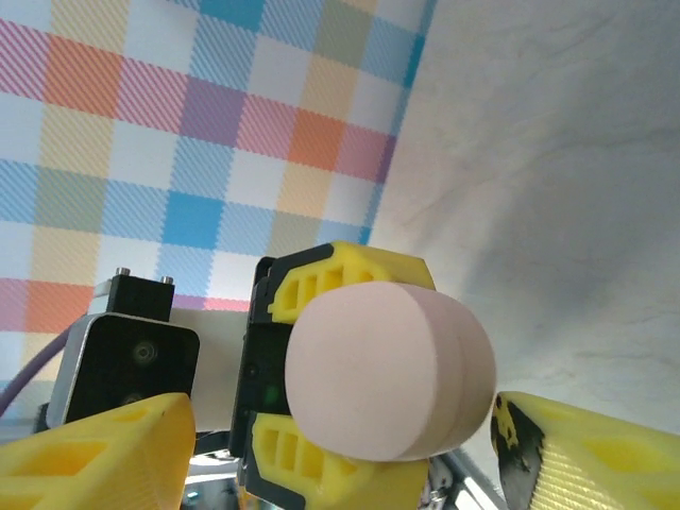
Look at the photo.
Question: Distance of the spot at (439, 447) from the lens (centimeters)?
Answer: Approx. 8.9 cm

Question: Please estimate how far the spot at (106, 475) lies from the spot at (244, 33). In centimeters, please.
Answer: Approx. 67.6 cm

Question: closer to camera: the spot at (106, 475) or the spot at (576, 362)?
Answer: The spot at (106, 475)

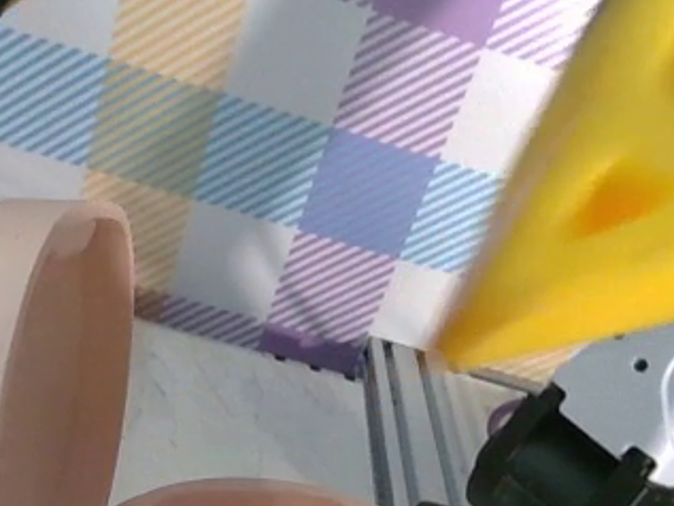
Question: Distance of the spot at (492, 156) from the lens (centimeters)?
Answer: Approx. 67.1 cm

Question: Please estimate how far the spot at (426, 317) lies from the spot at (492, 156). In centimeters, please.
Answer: Approx. 14.6 cm

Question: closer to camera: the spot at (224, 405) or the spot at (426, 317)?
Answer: The spot at (224, 405)

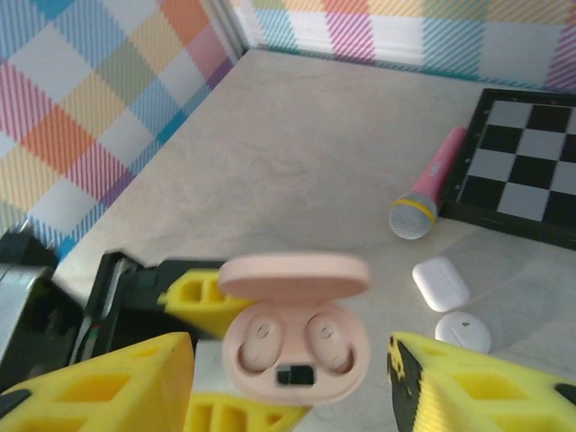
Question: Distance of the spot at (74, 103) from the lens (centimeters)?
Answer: Approx. 60.7 cm

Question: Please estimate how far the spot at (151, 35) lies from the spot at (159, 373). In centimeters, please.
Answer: Approx. 74.1 cm

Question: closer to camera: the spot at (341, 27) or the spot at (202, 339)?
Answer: The spot at (202, 339)

